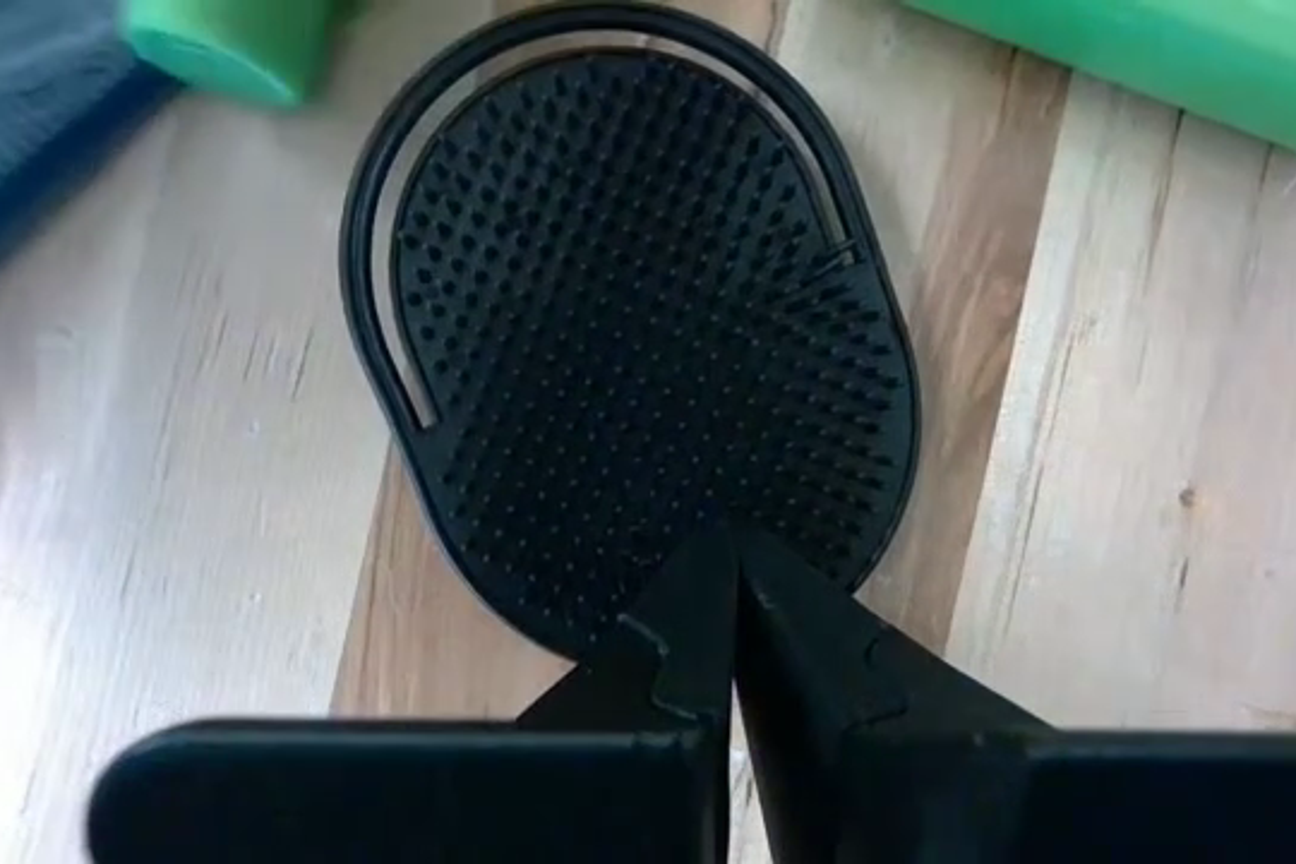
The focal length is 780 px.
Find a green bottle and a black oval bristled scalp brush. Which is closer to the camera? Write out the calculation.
Green bottle: at (1292, 68), depth: about 9.2 cm
Black oval bristled scalp brush: at (646, 320), depth: about 11.5 cm
Compare the depths: 9.2 < 11.5
Closer: green bottle
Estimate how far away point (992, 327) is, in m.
0.117
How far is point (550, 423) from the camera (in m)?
0.115
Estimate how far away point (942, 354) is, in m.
0.117
